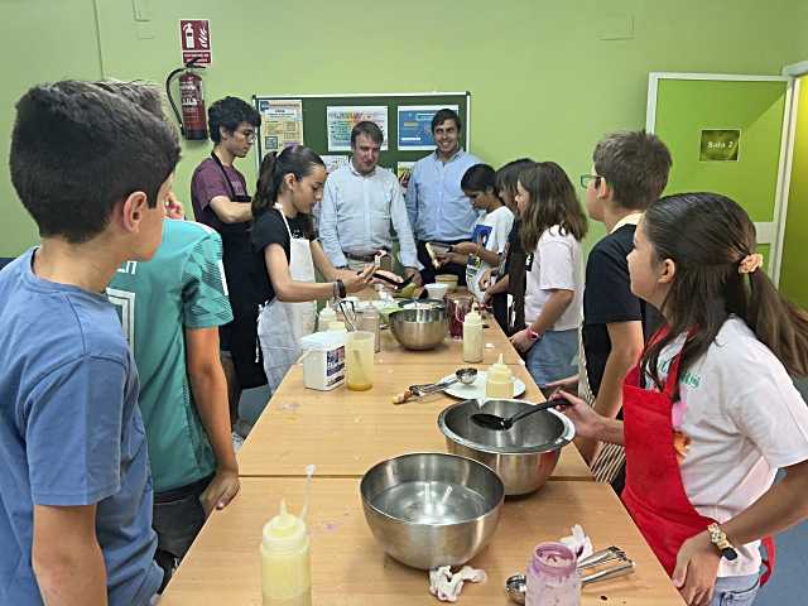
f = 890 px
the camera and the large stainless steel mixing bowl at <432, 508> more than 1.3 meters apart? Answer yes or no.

yes

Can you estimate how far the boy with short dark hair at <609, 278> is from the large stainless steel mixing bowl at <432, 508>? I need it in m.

about 0.93 meters

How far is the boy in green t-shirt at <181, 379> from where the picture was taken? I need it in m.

about 1.98 meters

